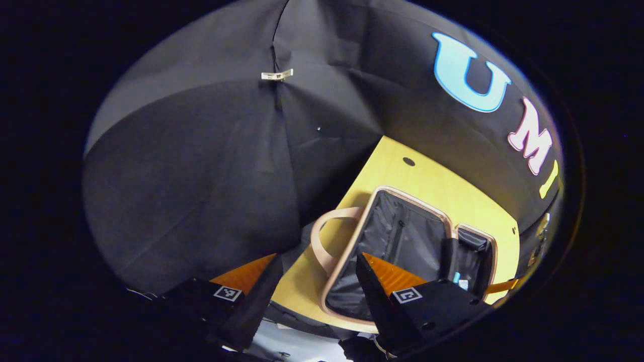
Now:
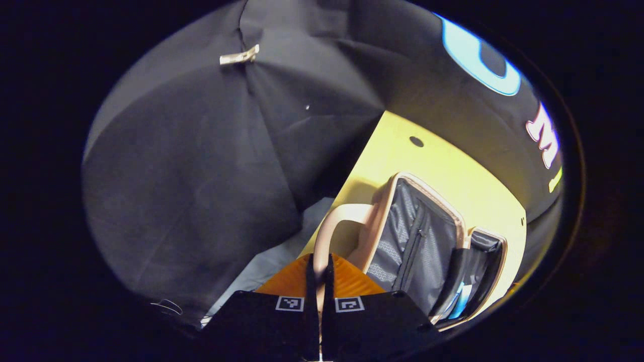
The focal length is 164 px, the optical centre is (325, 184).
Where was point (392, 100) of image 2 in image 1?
[389, 126]
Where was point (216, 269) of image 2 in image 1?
[211, 274]
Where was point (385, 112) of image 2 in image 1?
[383, 137]
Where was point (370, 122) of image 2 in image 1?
[369, 146]
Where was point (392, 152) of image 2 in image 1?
[387, 171]
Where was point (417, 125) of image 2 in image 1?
[410, 148]
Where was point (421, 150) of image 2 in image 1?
[412, 168]
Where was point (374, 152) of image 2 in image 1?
[373, 168]
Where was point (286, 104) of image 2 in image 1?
[302, 124]
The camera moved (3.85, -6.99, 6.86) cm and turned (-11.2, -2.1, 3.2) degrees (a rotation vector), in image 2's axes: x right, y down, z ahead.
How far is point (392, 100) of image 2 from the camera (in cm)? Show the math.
In image 1: (389, 126)
Lens distortion: too large to triangulate
Depth by eye: about 49.0 cm
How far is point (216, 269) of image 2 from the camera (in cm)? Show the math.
In image 1: (211, 274)
Lens distortion: too large to triangulate
Depth by eye: about 55.6 cm
